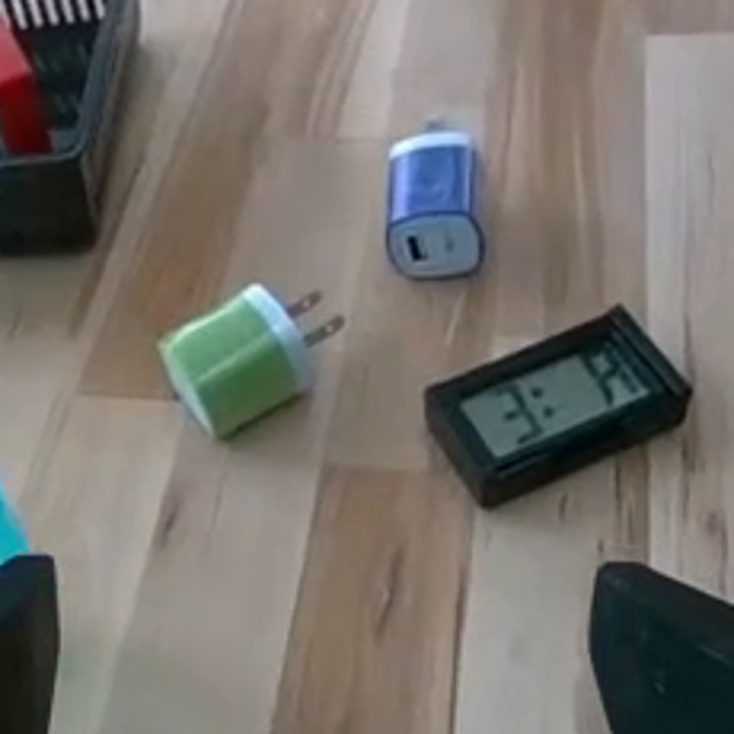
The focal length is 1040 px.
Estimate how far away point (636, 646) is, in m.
0.096
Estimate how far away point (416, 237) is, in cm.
31.3
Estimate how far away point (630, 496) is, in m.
0.273
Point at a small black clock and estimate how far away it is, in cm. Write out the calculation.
Position in the image: (556, 400)
Endpoints: (445, 454), (661, 358)
Size in the image = √((661 − 445)² + (454 − 358)²) = 236 px
Real size ≈ 6.4 cm
Depth = focal length × real size ÷ size in the image = 1040 × 6.4 ÷ 236 = 28.2 cm
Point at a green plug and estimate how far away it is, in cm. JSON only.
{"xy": [240, 359], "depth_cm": 29.0}
